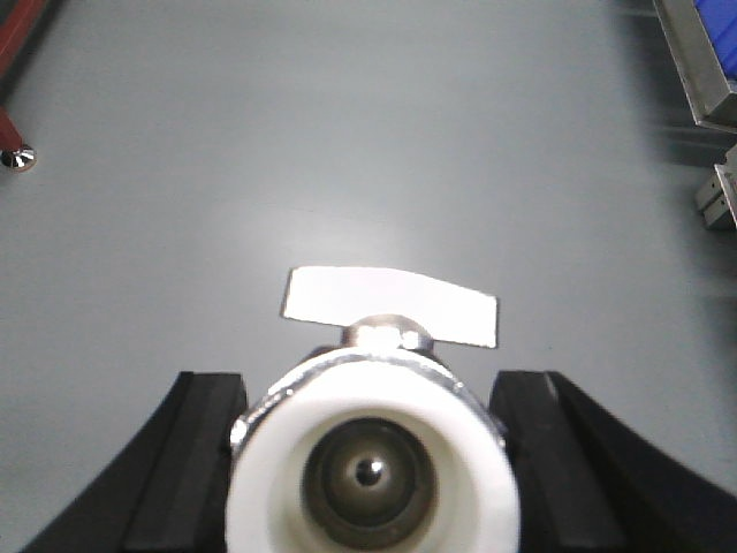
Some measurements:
Distance, the spot at <108, 166> to the spot at <158, 230> (cm)? -> 24
Find the distance between the spot at <409, 462> and the spot at <244, 37>. Give it in cm. -> 176
Checking: how far is the spot at <593, 457> from my camera right now (cm)? -> 9
I need to know: is the spot at <108, 166> nearer the camera than the spot at <542, 55> is? -> yes
the depth at the spot at <244, 37> (cm)? -> 169
Which is closer to the camera if you compare the spot at <158, 230> and the spot at <409, 462>? -> spot at <409, 462>
distance from camera to the spot at <150, 153> (cm)? -> 145
If you stretched a string from the spot at <542, 55> straight to the spot at <593, 457>, how long would it be (cm)? -> 182
